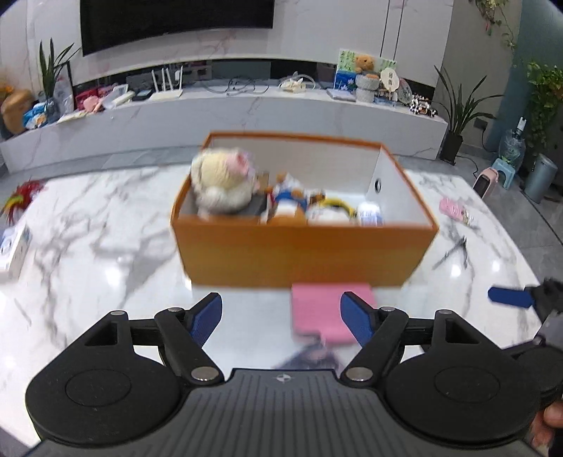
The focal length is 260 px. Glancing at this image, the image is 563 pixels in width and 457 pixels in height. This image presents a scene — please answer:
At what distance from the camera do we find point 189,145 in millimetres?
1423

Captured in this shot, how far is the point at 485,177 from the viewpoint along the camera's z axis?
110.0 cm

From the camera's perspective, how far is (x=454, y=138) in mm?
1502

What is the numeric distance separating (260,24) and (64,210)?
1.33 m

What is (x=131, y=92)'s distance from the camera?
125.9 cm

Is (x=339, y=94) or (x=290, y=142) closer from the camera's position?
(x=290, y=142)

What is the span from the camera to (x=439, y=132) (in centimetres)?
144.5

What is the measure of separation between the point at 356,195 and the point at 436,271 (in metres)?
0.21

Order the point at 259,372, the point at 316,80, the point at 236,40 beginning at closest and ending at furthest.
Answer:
1. the point at 259,372
2. the point at 236,40
3. the point at 316,80

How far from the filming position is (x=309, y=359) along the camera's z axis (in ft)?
0.80

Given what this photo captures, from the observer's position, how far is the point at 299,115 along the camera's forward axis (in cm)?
136.3

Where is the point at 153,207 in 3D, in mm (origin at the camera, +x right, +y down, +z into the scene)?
(-230, -50, 428)

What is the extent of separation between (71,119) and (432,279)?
6.288ft

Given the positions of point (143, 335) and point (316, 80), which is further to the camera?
point (316, 80)

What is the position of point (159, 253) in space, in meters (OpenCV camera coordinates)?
(-0.182, 0.027, 0.357)

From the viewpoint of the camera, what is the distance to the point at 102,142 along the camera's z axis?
1298mm

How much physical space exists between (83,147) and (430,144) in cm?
232.3

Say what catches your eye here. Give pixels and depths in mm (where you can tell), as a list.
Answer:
- marble table [106,253]: 345 mm
- cream plush [222,183]: 285 mm
- pink packet [454,209]: 493 mm
- orange box [303,253]: 278 mm
- white tube [368,214]: 406 mm
- white box [14,246]
